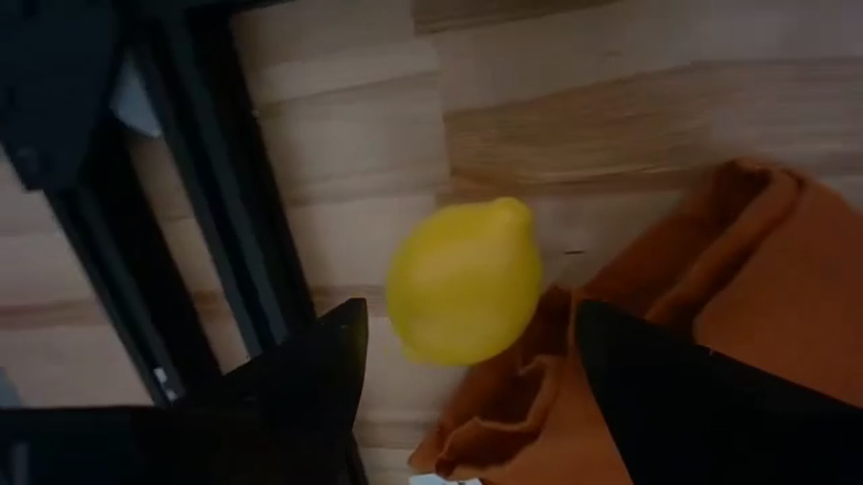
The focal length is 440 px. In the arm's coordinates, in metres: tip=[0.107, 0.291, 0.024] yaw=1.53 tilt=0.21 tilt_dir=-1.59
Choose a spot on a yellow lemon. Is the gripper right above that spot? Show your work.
Yellow lemon: pixel (463, 280)
Going straight down, the gripper lands at: (478, 309)
Gap right in the image ≈ -0.004 m
Gap up in the image ≈ 0.008 m
Image right, in the arm's axes = (cos(yaw), sin(yaw)) = (cos(1.53), sin(1.53)) = (0.041, 0.999)
Image up, in the arm's axes = (-sin(yaw), cos(yaw)) = (-0.999, 0.041)
Move = gap right · image right + gap up · image up = -0.004 · (0.041, 0.999) + 0.008 · (-0.999, 0.041) = (-0.008, -0.004) m
New position = tip + move = (0.107, 0.291) + (-0.008, -0.004) = (0.099, 0.287) m
Length of the move = √((-0.008)² + (-0.004)²) = 0.009 m
Lined up (within 0.02 m)? 0.009 < 0.02, so yes
